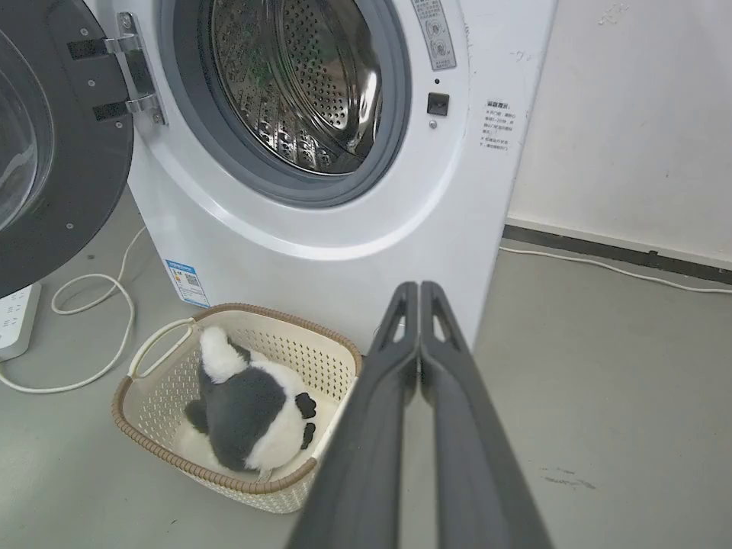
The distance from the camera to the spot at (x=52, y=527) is 53.2 centimetres.
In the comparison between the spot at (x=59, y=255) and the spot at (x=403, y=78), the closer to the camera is the spot at (x=403, y=78).
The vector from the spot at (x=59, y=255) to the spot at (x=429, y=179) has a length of 51.2 centimetres.
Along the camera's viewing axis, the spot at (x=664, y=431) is 57.5 centimetres out.
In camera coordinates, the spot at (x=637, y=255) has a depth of 89.1 centimetres.
